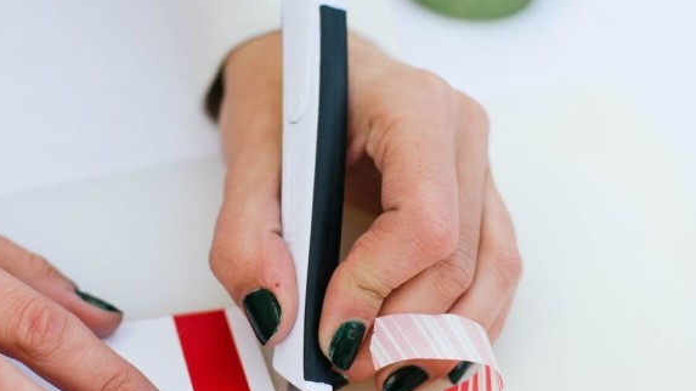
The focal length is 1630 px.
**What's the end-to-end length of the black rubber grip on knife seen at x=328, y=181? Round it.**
I make the black rubber grip on knife seen at x=328, y=181 about 4 in.

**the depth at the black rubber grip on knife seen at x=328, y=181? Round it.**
17 in, roughly.

